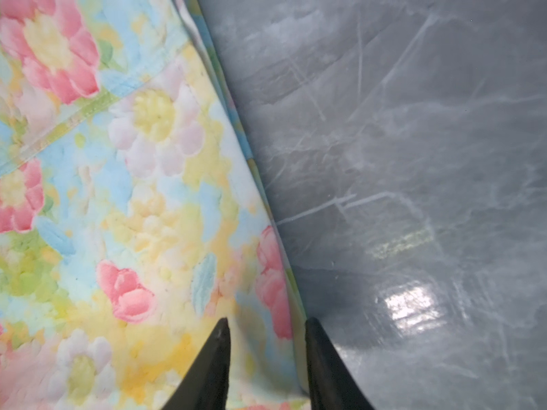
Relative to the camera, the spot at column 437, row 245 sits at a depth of 0.098 m.
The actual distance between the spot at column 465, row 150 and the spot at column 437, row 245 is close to 0.037 m.
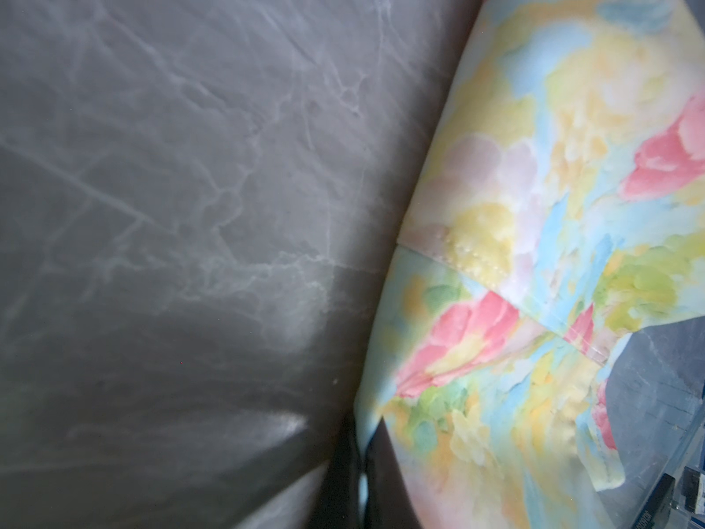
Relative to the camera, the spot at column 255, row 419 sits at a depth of 0.083 m.
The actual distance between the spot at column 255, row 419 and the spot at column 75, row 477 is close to 0.036 m.
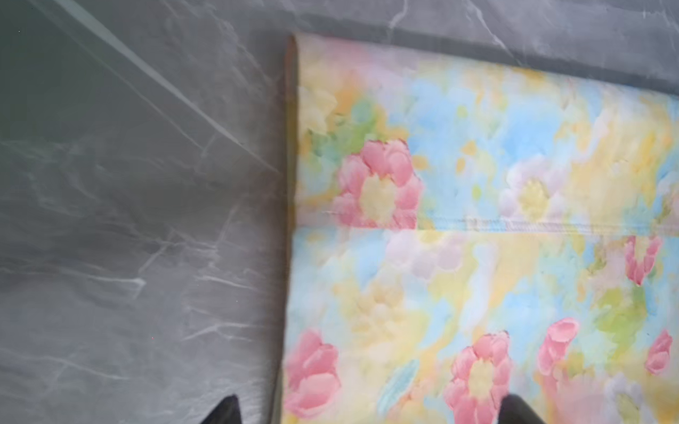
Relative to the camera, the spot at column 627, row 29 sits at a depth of 0.234 m.
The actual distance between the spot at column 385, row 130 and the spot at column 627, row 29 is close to 0.216 m.
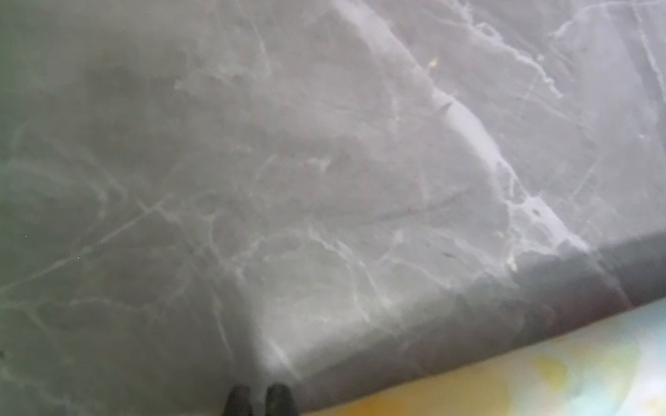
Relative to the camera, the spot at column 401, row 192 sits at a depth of 0.113 m.
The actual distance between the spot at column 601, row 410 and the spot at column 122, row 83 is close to 0.133 m.
